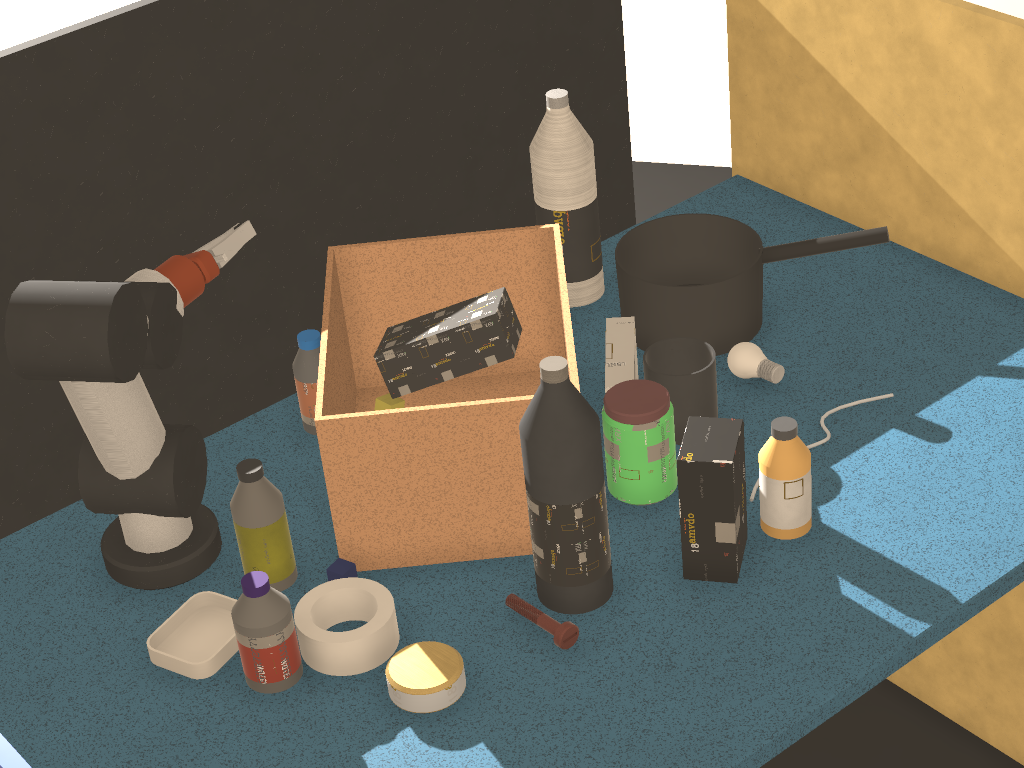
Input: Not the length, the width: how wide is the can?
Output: 0.08 m
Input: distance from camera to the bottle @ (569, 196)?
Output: 2.69 m
